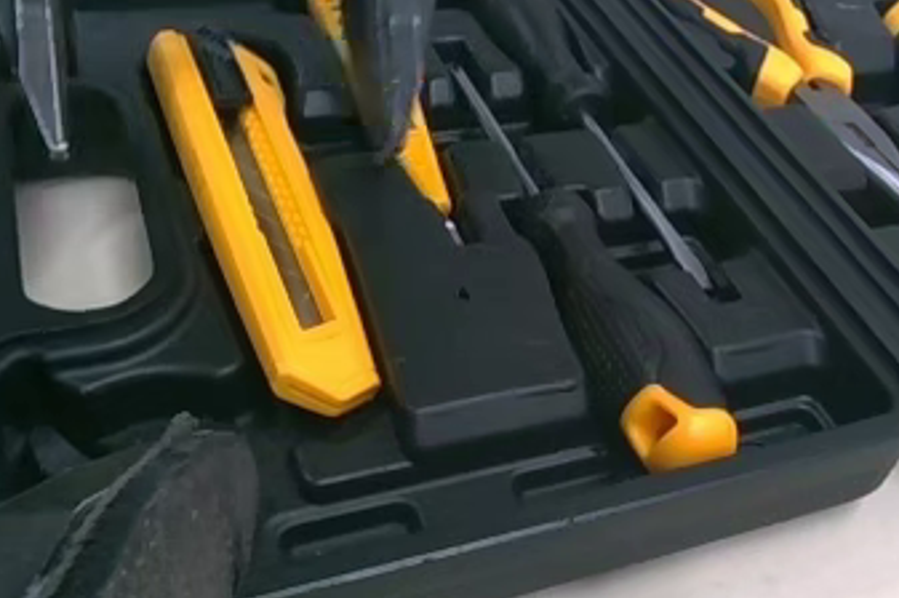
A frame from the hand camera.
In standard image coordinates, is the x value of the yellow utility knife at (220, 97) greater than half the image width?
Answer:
No
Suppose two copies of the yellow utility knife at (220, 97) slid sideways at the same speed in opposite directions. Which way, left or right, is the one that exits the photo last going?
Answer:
Right
